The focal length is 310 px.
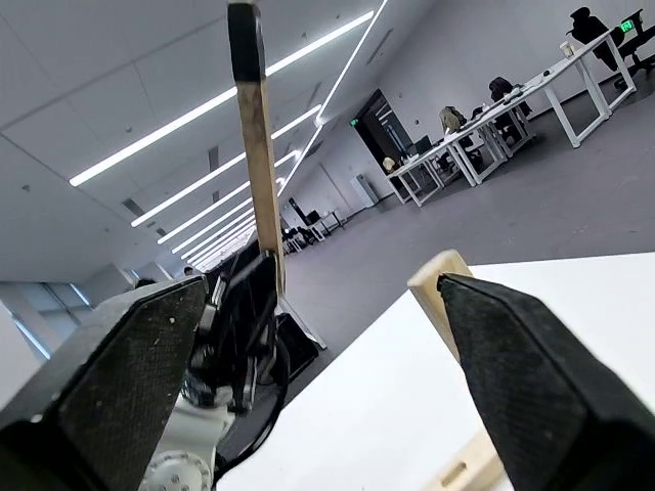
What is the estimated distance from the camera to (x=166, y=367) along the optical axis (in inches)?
3.02

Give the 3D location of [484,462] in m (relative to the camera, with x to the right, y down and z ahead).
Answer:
(0.154, 0.190, 0.298)

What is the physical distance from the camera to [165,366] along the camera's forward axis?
76mm

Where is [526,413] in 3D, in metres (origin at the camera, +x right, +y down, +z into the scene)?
(0.039, 0.029, 0.060)

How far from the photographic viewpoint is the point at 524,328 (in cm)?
6.0

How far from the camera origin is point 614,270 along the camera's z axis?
1.382 feet

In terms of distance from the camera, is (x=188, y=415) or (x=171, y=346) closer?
(x=171, y=346)

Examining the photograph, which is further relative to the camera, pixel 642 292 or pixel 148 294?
pixel 642 292

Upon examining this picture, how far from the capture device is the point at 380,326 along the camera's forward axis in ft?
2.434

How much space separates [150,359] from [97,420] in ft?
0.054

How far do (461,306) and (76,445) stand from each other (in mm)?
87

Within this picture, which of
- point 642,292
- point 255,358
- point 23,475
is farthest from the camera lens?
point 642,292

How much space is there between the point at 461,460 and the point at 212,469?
244mm

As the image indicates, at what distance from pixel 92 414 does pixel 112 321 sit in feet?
0.056

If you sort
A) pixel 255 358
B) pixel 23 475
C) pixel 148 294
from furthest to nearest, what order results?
pixel 255 358 → pixel 148 294 → pixel 23 475

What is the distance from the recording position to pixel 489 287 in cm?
7.5

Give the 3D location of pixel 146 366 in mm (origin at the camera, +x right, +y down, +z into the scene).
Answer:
(-39, 22, 69)

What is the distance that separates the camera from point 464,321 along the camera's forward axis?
0.083m

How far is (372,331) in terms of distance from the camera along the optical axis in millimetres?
749

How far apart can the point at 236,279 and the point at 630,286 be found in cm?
47.7

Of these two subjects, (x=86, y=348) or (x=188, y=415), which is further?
(x=188, y=415)

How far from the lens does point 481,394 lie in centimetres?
7.8

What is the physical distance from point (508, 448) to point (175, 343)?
0.081 meters
